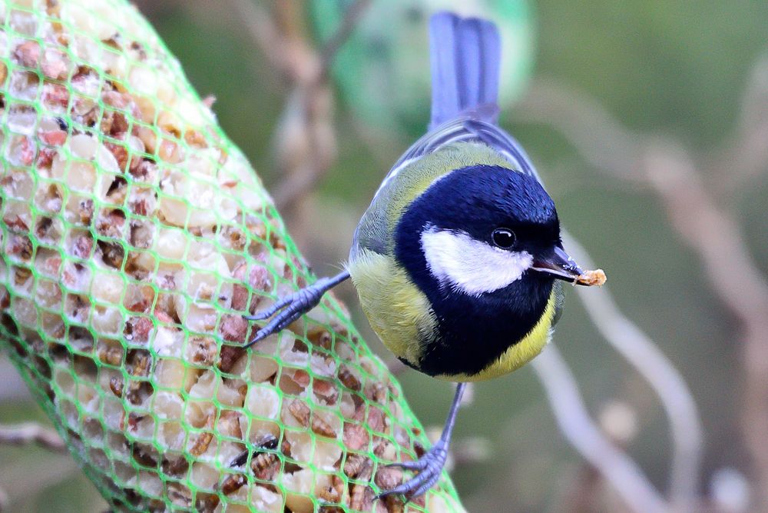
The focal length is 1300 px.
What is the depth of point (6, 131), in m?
0.23
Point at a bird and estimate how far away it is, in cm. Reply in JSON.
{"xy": [453, 242], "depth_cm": 24.3}
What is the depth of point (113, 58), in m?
0.24
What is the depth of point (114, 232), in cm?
23.0
